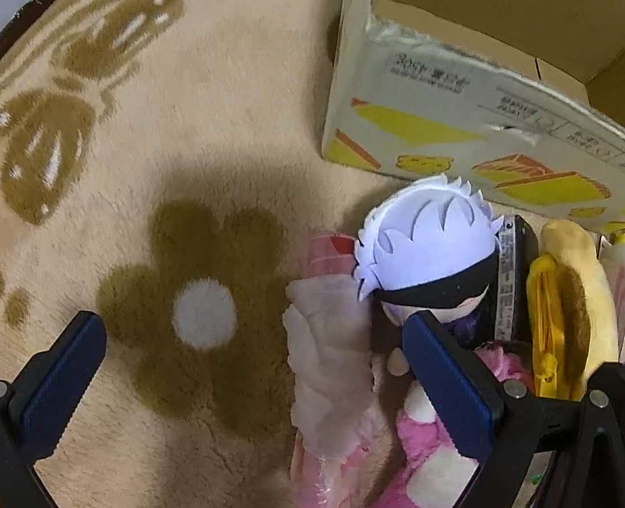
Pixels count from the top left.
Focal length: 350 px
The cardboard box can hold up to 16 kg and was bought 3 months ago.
[request] By how much does the camera's distance to pixel <43, 19> exceed its distance to pixel <498, 82> in millimeters? Roughly is fine. Write numbers in words.
[reply] One hundred eleven millimetres.
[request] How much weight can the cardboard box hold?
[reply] The cardboard box can hold up to 16 kg.
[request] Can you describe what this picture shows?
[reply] A gripper with two dark blue pads is over a beige and brown patterned fabric surface, with plush toys and other small items next to an open cardboard box.
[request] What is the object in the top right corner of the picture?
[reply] It is an open cardboard box with yellow and red pictures on its side.
